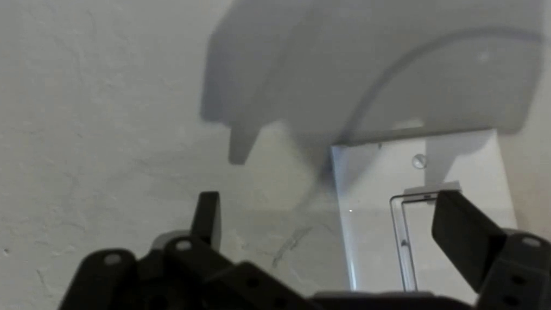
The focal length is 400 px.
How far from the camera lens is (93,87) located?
0.203 meters

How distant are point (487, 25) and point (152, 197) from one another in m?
0.190

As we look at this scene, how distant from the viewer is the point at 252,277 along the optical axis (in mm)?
92

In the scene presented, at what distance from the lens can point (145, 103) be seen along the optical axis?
201 millimetres

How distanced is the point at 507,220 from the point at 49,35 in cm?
24.5

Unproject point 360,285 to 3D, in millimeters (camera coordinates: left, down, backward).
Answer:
(-38, 59, -181)

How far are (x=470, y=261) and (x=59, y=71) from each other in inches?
8.14

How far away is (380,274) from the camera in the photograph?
7.09 inches

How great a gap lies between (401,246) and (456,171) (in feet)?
0.145

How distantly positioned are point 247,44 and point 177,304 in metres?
0.140

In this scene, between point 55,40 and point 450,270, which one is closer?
point 450,270

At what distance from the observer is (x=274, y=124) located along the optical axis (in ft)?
0.655

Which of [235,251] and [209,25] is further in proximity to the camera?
[209,25]

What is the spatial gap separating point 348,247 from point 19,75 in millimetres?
188

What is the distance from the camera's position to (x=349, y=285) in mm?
183

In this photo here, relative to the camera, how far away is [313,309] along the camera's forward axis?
0.266ft

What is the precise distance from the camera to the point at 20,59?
205 mm

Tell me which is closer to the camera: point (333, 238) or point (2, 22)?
point (333, 238)

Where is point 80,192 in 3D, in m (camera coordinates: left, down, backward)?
(0.097, 0.019, -0.192)

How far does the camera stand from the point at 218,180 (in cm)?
19.4

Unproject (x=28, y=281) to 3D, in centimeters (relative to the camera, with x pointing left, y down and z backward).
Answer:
(11.8, 6.0, -18.2)
